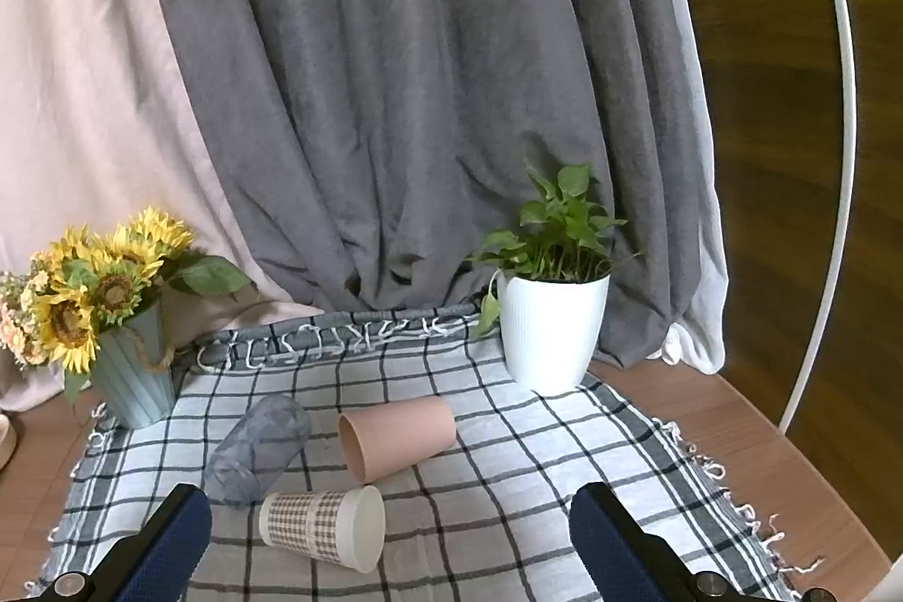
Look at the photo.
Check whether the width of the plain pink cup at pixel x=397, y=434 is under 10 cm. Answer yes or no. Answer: Yes.
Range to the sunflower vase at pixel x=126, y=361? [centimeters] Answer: 51.1
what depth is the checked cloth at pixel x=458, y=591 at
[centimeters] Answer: 34.1
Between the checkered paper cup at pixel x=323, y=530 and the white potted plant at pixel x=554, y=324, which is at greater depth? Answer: white potted plant
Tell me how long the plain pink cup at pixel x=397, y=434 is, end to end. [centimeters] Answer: 12.4
